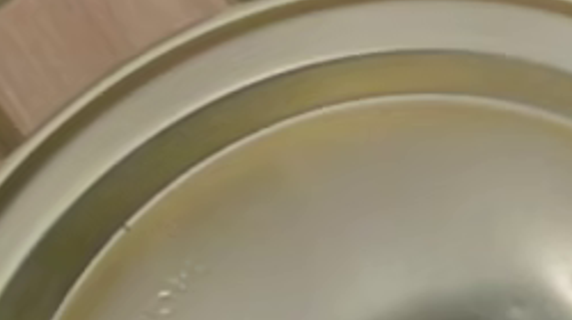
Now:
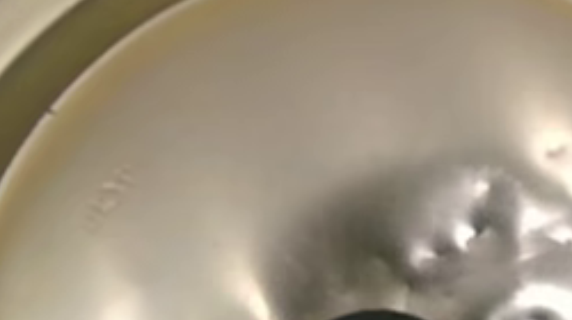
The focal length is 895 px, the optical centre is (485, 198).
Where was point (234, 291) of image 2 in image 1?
out of view
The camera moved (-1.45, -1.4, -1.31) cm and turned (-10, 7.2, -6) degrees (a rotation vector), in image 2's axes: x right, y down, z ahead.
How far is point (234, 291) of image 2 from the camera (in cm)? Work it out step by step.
Same point in image 1: out of view, so can't triangulate
Estimated depth ≈ 14.4 cm
